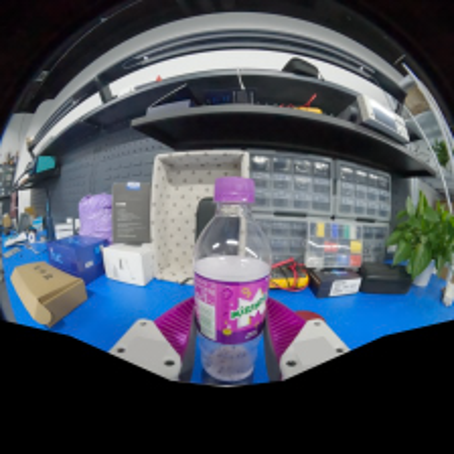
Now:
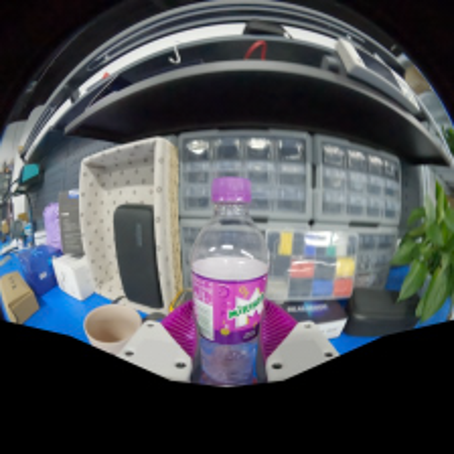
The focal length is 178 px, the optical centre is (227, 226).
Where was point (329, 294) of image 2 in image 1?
[347, 264]
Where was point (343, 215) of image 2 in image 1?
[352, 213]
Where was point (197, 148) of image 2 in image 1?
[259, 162]
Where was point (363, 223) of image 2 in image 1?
[365, 219]
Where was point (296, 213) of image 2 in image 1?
[324, 211]
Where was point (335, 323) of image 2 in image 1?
[354, 280]
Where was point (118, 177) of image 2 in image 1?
[189, 175]
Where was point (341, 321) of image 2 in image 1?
[358, 279]
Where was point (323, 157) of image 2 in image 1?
[340, 174]
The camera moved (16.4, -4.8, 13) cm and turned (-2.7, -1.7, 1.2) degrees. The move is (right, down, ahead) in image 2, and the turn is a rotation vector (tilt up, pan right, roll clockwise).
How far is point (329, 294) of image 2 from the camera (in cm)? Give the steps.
Same point in image 1: (347, 264)
Lens distortion: too large to triangulate
Estimated depth ≈ 27.9 cm
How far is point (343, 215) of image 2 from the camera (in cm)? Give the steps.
Same point in image 1: (352, 213)
Lens distortion: too large to triangulate
Estimated depth ≈ 31.7 cm
